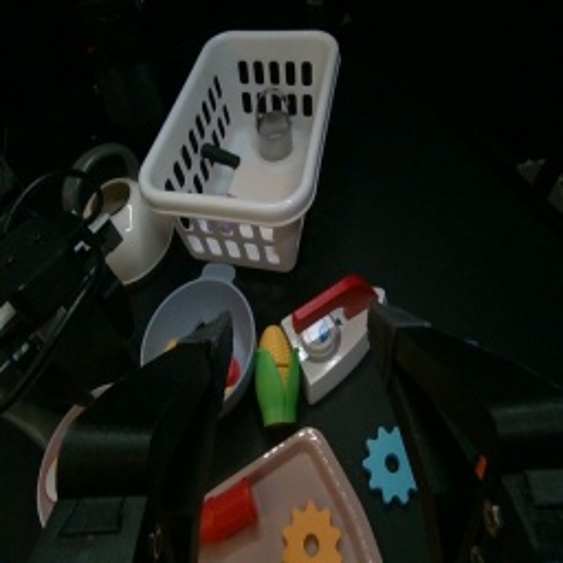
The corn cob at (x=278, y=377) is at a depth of 36.0 cm.
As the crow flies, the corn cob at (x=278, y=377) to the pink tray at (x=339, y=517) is 11.5 cm.
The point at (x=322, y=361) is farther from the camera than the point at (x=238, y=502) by 5.8 cm.
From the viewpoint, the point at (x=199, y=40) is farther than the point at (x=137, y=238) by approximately 35.4 cm.
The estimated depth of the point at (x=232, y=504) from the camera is 31.7 cm.
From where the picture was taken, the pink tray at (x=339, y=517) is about 32.3 cm away.
